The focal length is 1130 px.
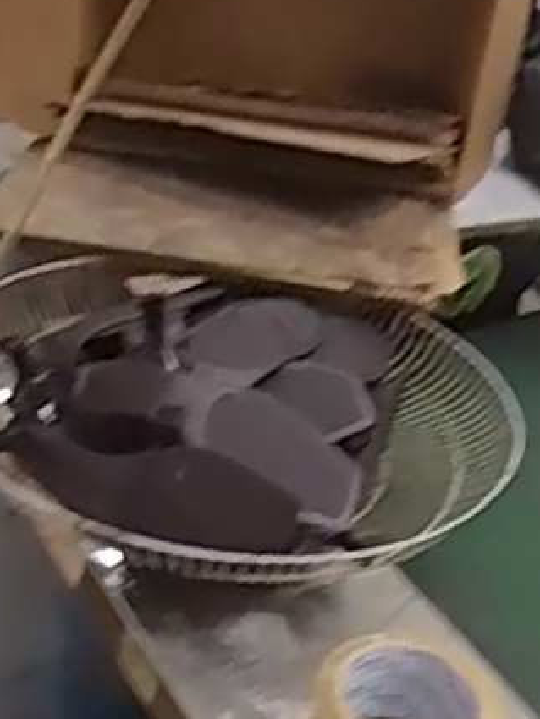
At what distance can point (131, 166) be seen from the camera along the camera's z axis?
112.7 cm

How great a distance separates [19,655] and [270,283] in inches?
28.05

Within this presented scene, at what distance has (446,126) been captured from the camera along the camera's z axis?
1271 millimetres

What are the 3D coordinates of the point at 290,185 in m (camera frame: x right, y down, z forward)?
(0.020, -0.175, 1.157)

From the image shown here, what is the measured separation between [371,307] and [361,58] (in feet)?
1.533

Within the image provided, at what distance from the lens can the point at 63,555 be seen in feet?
3.492

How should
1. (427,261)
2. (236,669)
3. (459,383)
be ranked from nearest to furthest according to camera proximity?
(236,669) < (459,383) < (427,261)

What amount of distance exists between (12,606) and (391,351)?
27.76 inches

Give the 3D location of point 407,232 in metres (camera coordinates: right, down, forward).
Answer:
(0.136, -0.125, 1.142)

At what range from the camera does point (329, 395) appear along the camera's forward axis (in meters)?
0.769

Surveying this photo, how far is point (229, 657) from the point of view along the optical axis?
2.350 feet

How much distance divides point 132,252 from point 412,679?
0.483 m

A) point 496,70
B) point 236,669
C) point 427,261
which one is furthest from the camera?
point 496,70

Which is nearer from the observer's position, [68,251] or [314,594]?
[314,594]

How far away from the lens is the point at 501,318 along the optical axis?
1.328m

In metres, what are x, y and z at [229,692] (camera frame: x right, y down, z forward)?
(-0.025, 0.205, 0.688)

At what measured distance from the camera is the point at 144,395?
737 mm

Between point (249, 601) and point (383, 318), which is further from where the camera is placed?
point (383, 318)

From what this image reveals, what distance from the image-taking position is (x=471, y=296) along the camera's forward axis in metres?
1.214

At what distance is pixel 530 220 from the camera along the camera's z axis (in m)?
1.377

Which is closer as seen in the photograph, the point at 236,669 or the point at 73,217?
the point at 236,669

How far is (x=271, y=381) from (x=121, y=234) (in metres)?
0.280

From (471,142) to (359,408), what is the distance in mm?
643
